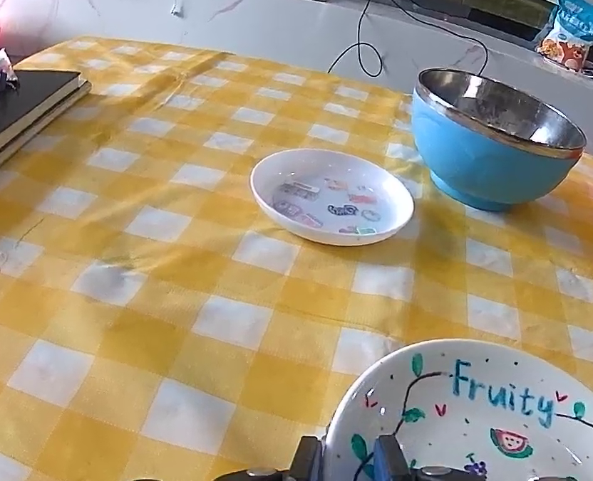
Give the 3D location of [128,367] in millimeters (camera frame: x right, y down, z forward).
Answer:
(-68, 49, 203)

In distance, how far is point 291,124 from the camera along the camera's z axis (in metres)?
0.415

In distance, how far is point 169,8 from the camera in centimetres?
150.1

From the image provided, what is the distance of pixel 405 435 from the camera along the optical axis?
0.559 feet

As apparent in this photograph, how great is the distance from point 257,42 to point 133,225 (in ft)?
4.465

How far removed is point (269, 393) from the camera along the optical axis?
204mm

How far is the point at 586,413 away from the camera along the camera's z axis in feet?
0.610

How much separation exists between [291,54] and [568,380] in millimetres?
1454

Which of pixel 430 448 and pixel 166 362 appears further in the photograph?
pixel 166 362

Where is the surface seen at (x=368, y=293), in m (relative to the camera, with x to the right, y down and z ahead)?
(0.035, 0.026, 0.262)

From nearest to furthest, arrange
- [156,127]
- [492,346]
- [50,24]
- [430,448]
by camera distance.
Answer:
1. [430,448]
2. [492,346]
3. [156,127]
4. [50,24]

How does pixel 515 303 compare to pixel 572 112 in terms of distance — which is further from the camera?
pixel 572 112

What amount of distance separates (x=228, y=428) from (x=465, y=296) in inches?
5.94

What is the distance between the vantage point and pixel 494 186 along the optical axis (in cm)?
32.6

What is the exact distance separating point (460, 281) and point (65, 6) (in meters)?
1.728

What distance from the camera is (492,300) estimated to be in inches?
10.85

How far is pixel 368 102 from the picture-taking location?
0.491 metres

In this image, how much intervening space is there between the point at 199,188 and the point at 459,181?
6.51 inches

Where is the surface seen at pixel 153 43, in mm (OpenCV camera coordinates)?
(-161, -223, 553)

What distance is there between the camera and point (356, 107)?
0.473 metres

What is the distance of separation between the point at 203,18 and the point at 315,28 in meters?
0.340

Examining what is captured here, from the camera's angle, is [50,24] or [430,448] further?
[50,24]

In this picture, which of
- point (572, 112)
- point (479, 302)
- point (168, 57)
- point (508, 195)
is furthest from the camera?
point (572, 112)
